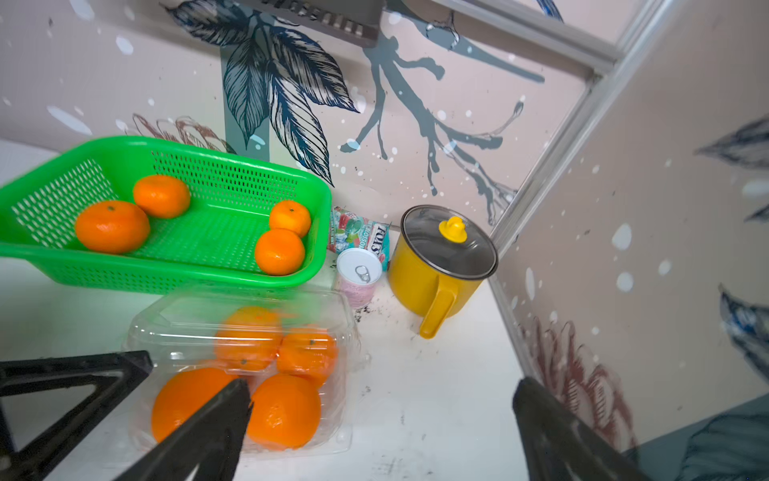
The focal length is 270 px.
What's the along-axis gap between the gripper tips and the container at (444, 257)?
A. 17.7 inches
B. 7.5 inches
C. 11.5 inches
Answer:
C.
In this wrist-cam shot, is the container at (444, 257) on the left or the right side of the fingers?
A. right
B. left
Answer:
A.
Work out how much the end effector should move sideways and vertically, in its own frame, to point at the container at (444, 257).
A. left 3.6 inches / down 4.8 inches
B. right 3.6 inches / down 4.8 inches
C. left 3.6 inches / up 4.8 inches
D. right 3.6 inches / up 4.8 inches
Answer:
B.
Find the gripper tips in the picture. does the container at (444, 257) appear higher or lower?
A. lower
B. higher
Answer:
B.
